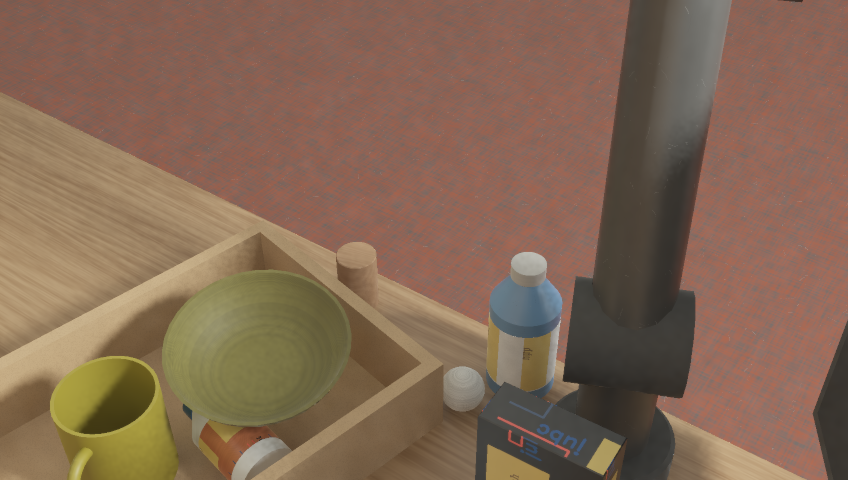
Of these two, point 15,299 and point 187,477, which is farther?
point 15,299

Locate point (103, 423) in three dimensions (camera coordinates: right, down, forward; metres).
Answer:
(-0.275, 0.157, 0.866)

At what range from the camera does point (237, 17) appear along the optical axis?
9.965 ft

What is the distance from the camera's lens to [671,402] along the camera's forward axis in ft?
6.193

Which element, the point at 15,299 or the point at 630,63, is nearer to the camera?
the point at 630,63

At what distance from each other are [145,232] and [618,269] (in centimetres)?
58.5

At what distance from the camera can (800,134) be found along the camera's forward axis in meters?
2.551

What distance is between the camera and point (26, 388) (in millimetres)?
877

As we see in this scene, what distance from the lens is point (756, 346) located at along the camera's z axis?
1.995 meters

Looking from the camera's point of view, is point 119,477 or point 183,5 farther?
point 183,5

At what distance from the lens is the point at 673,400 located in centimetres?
189.1

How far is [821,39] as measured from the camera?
2.916 meters

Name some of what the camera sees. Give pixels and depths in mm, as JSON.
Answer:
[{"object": "ball", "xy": [463, 388], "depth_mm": 881}, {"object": "bowl", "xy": [256, 348], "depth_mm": 881}]

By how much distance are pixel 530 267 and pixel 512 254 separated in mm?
1371

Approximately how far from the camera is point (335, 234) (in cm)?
226.4

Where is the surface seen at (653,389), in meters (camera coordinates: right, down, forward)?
(0.170, 0.111, 0.747)

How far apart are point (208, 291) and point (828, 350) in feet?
4.897

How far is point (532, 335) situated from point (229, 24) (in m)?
2.362
